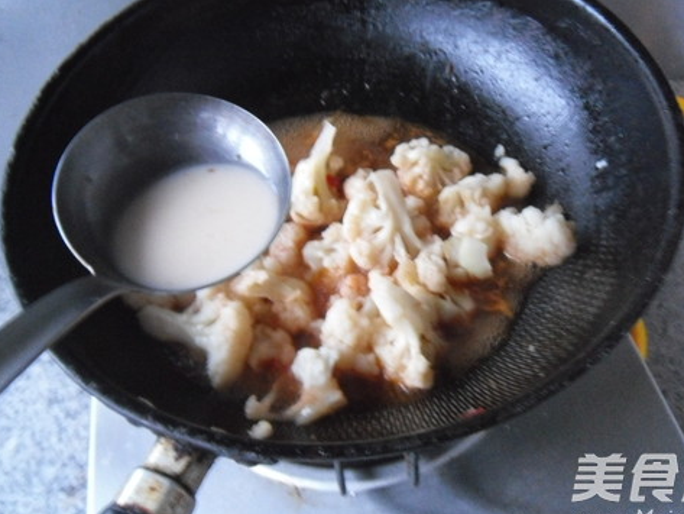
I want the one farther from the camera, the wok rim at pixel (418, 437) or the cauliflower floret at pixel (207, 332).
Probably the cauliflower floret.
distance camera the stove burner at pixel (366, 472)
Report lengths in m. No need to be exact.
0.52m from the camera.
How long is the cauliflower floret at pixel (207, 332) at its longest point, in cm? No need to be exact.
Looks like 5cm.
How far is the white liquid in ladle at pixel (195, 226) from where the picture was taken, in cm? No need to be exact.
It's about 54cm away.
